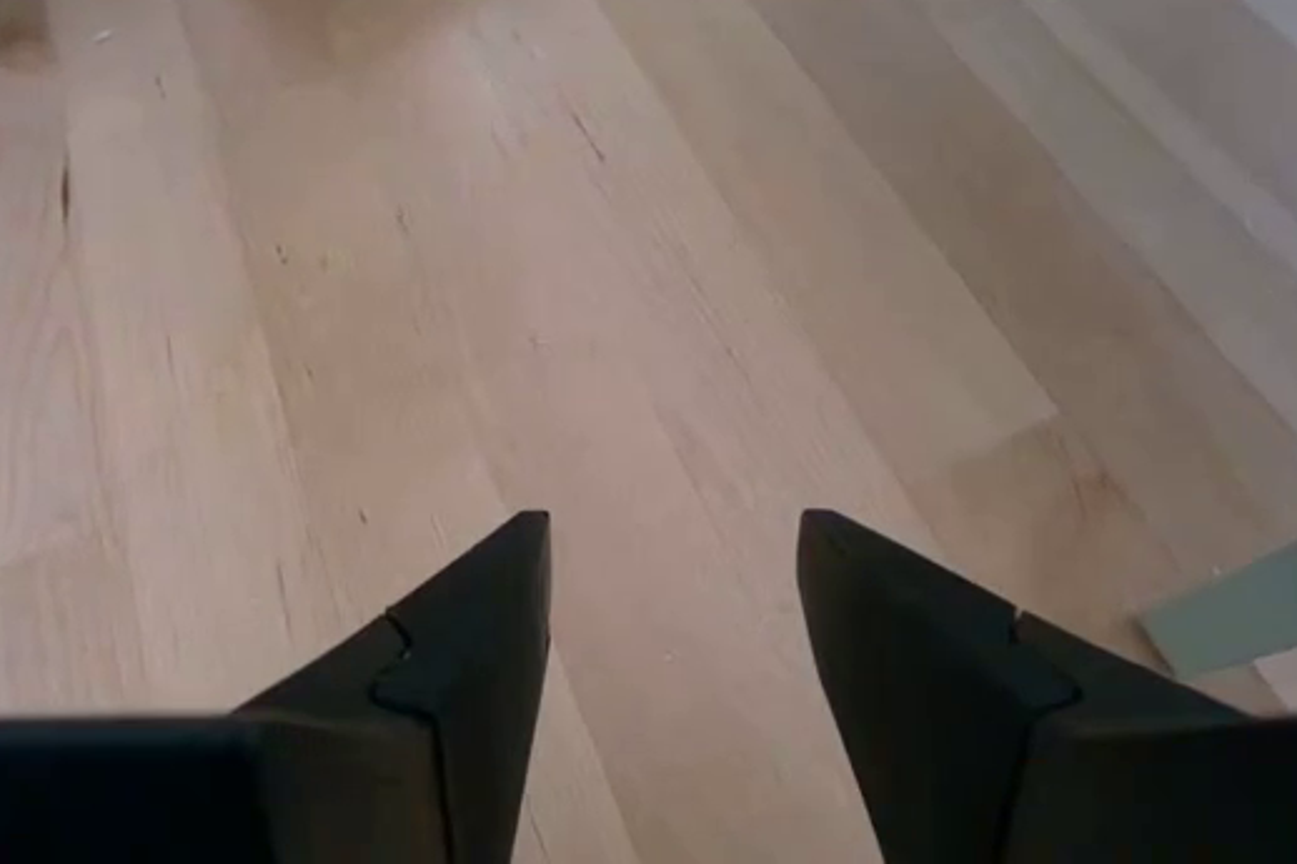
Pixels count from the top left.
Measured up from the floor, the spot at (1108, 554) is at 0.0 centimeters.
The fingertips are 8.7 centimeters off the floor.
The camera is 19.4 centimeters above the floor.
